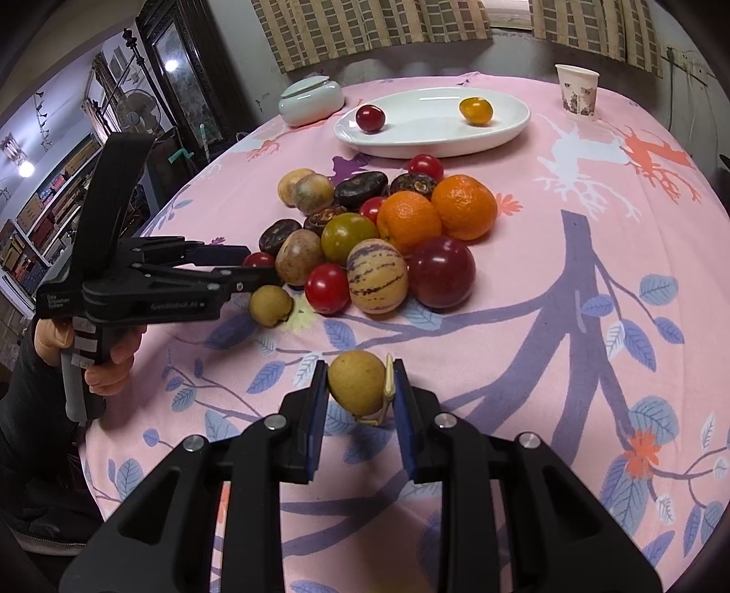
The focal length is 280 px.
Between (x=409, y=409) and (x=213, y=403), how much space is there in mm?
146

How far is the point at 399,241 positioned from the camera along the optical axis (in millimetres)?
171

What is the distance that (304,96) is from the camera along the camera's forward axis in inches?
17.03

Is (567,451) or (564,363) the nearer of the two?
(567,451)

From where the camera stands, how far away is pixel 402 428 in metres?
0.084

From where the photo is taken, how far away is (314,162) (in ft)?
1.086

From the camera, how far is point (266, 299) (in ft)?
0.593

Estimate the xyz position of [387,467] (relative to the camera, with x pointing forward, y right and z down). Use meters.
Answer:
(0.114, 0.012, 0.079)

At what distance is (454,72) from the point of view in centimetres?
76.4

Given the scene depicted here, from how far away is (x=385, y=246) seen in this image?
15.2cm

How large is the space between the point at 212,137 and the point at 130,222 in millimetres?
2095

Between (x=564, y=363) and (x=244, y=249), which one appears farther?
(x=244, y=249)

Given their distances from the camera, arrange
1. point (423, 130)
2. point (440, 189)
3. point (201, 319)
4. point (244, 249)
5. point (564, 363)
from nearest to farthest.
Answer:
point (564, 363) < point (201, 319) < point (440, 189) < point (244, 249) < point (423, 130)

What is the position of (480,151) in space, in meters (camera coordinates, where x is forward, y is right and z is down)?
(0.251, 0.127, -0.157)

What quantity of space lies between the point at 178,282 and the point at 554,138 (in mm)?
394

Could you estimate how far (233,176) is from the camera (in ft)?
1.325

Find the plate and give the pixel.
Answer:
(434, 137)
